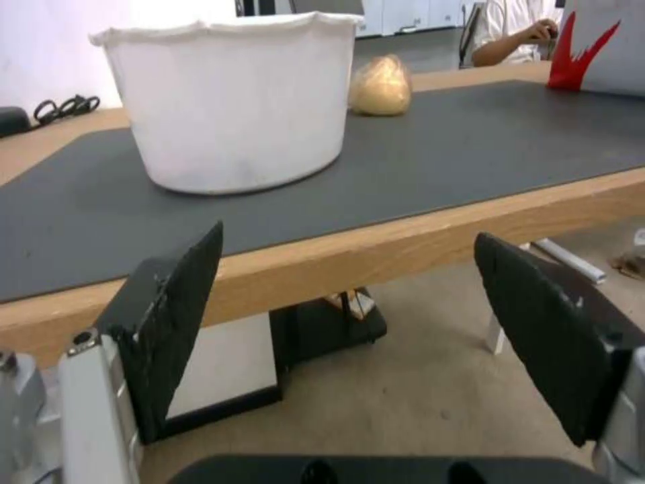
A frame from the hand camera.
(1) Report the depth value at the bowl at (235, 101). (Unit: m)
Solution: The estimated depth of the bowl at (235, 101) from the camera is 0.237 m.
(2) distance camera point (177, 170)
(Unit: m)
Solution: The distance from the camera to point (177, 170) is 0.265 m.
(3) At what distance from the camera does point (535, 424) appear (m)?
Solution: Along the camera's viewing axis, point (535, 424) is 1.026 m out.
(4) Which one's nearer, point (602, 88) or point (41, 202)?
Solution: Comparing point (602, 88) with point (41, 202), the nearer to the camera is point (41, 202).
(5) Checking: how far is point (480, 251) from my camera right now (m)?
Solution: Point (480, 251) lies at roughly 0.123 m from the camera.
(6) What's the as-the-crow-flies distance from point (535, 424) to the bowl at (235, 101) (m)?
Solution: distance from point (535, 424) to the bowl at (235, 101) is roughly 1.199 m
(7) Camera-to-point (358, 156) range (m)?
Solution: Seen from the camera, point (358, 156) lies at a depth of 0.346 m.
